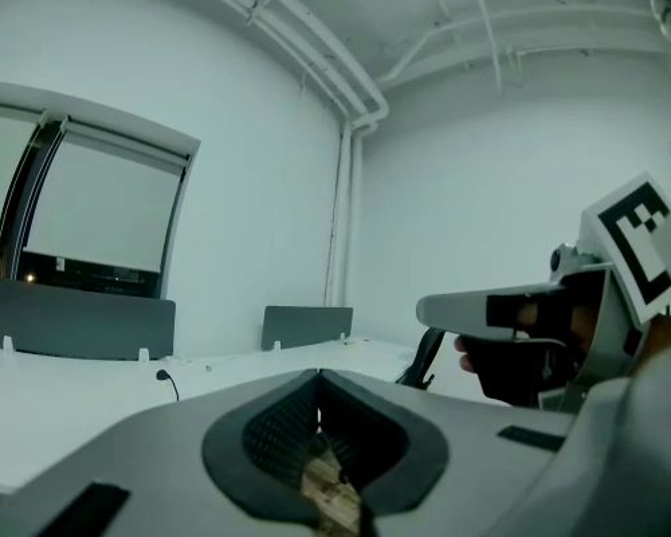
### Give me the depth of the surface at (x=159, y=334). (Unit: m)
0.59 meters.

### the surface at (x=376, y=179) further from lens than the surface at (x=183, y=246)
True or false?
true

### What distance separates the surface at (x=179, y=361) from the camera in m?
0.57 meters or so.

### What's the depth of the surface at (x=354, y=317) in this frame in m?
Its depth is about 1.72 meters.

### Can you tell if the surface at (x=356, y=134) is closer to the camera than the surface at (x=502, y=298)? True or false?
false

